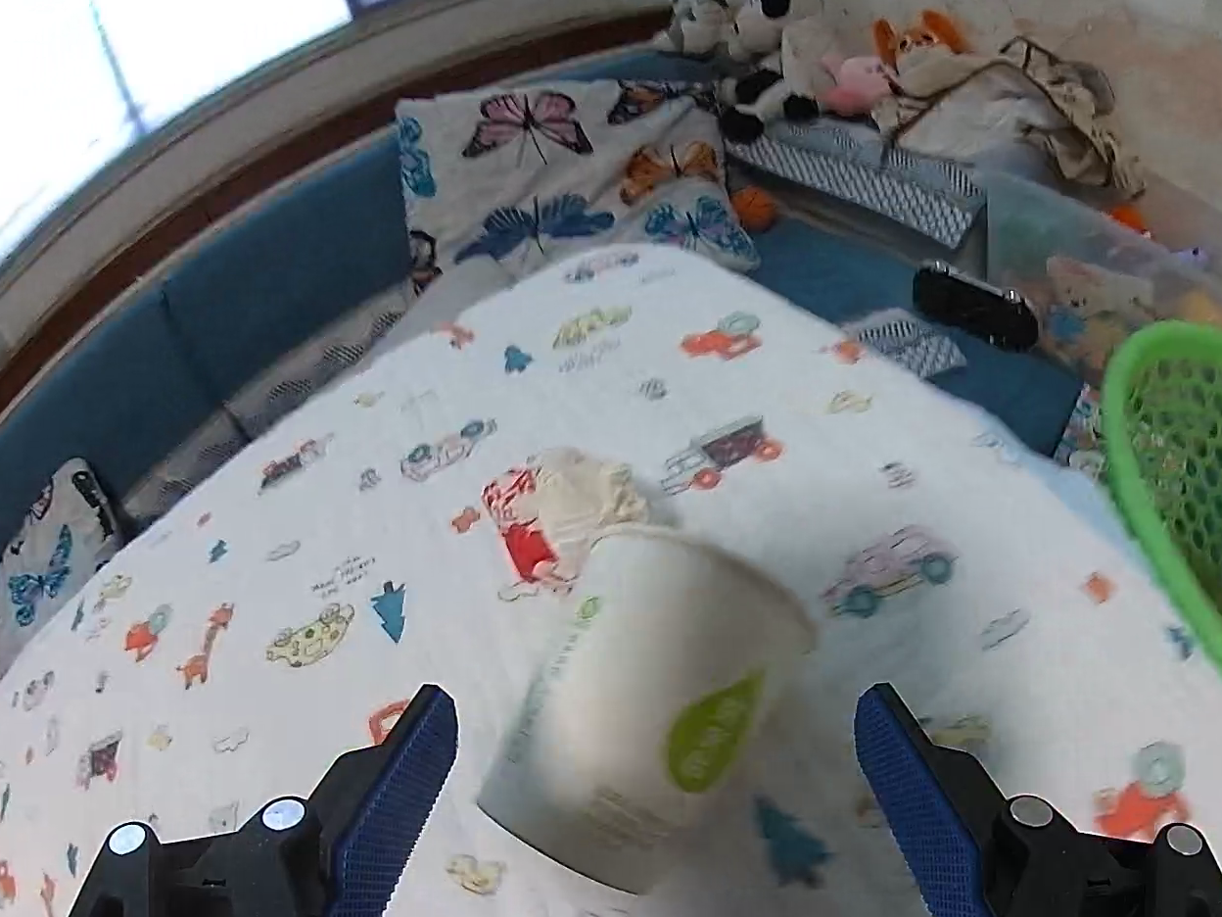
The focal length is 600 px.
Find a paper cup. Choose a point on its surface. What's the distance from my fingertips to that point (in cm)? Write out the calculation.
Where the fingertips would meet: pixel (650, 690), depth ≈ 13.1 cm
Paper cup: pixel (666, 673), depth ≈ 13.6 cm
Ahead = object depth - fingertip depth = 13.6 - 13.1 = 0.5 cm
Right of the fingertips ≈ 0.4 cm
Down from the fingertips ≈ -0.3 cm
Straight-line distance = sqrt(ahead^2 + right^2 + down^2) = sqrt(0.5^2 + 0.4^2 + (-0.3)^2) = 0.7 cm
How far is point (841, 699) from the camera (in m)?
0.180
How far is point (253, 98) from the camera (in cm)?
100.2
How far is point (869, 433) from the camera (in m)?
0.246
